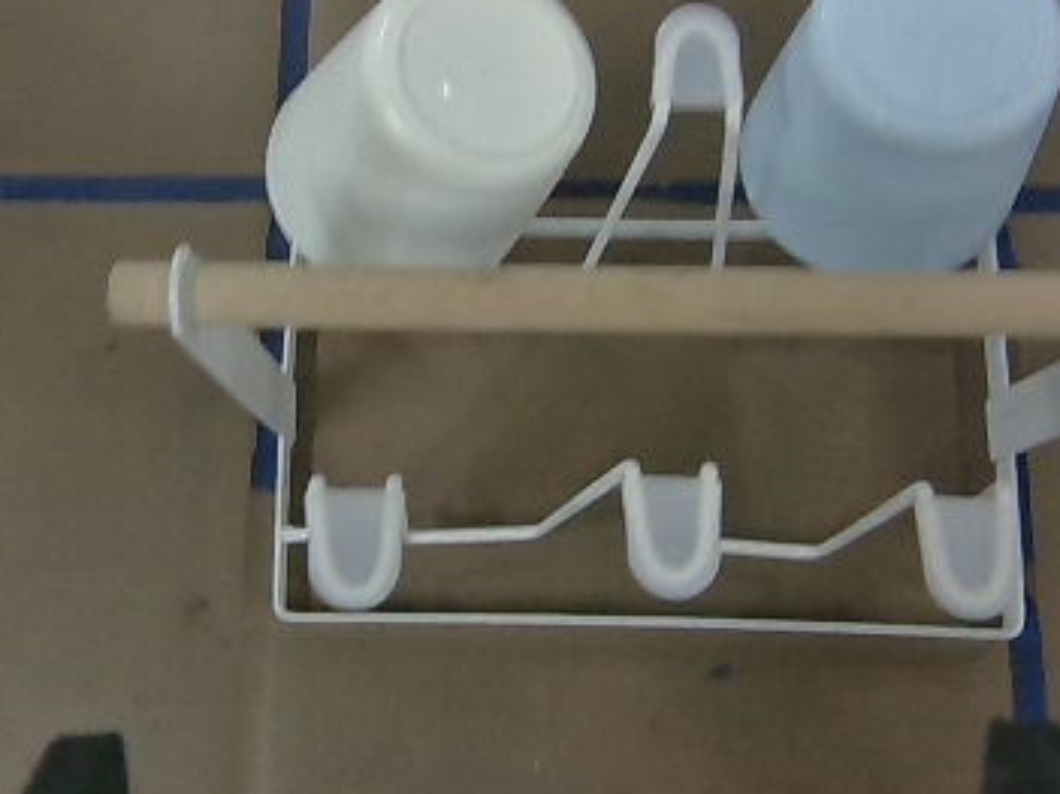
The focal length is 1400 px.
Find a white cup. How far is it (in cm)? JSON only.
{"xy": [430, 119], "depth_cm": 31.2}
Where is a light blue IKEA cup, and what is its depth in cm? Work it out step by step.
Location: (898, 101)
Opposite edges: (787, 44), (1030, 165)
Size in the image = √((1030 - 787)² + (165 - 44)²) = 271 px
Physical size ≈ 6.7 cm
Depth = focal length · physical size / size in the image = 1400 · 6.7 / 271 = 34.6 cm
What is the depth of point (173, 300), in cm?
28.5
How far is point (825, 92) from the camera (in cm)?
34.3
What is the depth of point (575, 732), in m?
0.432
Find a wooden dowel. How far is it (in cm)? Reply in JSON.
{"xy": [680, 300], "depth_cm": 28.3}
